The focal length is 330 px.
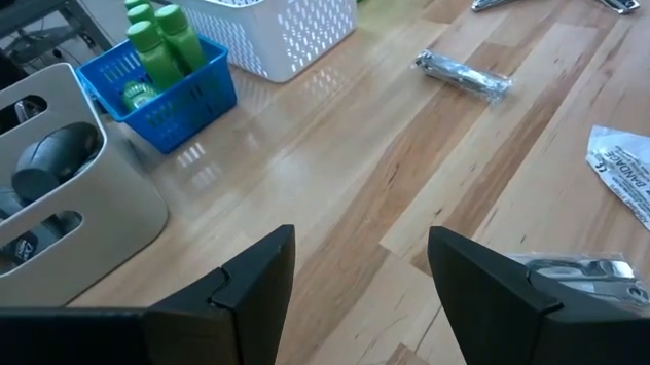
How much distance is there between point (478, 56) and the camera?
0.989ft

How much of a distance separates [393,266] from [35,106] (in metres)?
0.365

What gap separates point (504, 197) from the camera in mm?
208

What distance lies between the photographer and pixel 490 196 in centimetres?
21.1

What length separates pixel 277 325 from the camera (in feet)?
0.284

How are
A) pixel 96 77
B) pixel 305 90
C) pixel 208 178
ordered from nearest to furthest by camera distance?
1. pixel 208 178
2. pixel 305 90
3. pixel 96 77

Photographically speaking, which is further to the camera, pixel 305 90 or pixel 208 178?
pixel 305 90

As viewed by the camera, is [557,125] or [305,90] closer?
[557,125]

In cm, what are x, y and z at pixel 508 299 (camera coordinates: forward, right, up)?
(6.3, 3.5, -2.3)

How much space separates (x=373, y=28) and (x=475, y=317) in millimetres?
364

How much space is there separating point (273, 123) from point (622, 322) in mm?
290

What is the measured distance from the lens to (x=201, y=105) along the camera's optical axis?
311mm

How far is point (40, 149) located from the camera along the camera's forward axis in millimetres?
268

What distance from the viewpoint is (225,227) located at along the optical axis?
9.69 inches

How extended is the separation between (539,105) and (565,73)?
0.044m

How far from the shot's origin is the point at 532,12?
32.4 centimetres

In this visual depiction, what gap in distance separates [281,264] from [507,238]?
158mm

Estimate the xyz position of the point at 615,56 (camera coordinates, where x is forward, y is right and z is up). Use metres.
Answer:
(0.261, 0.232, 0.101)

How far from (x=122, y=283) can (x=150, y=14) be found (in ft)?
0.731

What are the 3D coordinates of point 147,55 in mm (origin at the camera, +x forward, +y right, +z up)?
(273, -145, 104)

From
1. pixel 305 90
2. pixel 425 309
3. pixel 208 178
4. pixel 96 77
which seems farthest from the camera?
pixel 96 77

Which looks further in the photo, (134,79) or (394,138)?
(134,79)

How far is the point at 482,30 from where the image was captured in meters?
0.325
